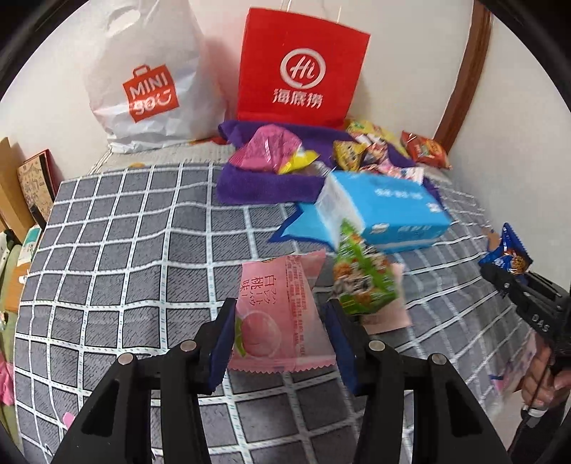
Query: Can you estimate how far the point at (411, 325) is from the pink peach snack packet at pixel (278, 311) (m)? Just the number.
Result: 0.153
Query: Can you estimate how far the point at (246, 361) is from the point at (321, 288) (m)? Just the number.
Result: 0.112
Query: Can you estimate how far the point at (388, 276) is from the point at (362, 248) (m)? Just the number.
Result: 0.030
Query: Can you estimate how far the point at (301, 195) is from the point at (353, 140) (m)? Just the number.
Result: 0.192
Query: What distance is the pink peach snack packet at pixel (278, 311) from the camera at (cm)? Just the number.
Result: 10.7
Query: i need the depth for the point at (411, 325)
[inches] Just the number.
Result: 7.0
